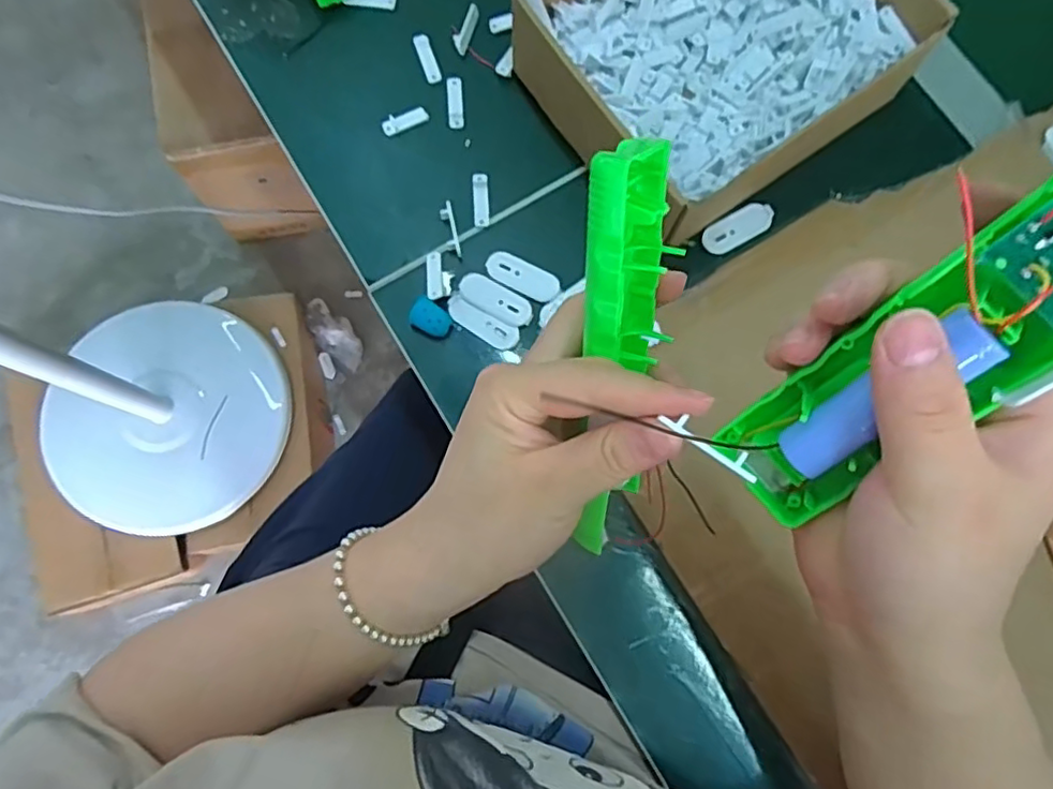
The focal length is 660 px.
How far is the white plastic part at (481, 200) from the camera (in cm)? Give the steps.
Edge pixels: (479, 172), (482, 228)
True size ≈ 3.6 cm
Size in pixels = √((482 − 479)² + (228 − 172)²) = 56 px
Distance from the camera = focal length × true size / size in pixels = 660 × 3.6 / 56 = 42.4 cm
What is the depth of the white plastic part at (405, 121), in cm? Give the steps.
Edge pixels: (382, 130), (427, 113)
True size ≈ 3.3 cm
Size in pixels = √((427 − 382)² + (130 − 113)²) = 48 px
Distance from the camera = focal length × true size / size in pixels = 660 × 3.3 / 48 = 45.4 cm
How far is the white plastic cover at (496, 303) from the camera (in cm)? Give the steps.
Edge pixels: (460, 279), (531, 319)
True size ≈ 5.1 cm
Size in pixels = √((531 − 460)² + (319 − 279)²) = 81 px
Distance from the camera = focal length × true size / size in pixels = 660 × 5.1 / 81 = 41.6 cm
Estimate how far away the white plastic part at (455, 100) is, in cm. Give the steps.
Edge pixels: (454, 76), (456, 130)
True size ≈ 3.6 cm
Size in pixels = √((456 − 454)² + (130 − 76)²) = 54 px
Distance from the camera = focal length × true size / size in pixels = 660 × 3.6 / 54 = 44.0 cm
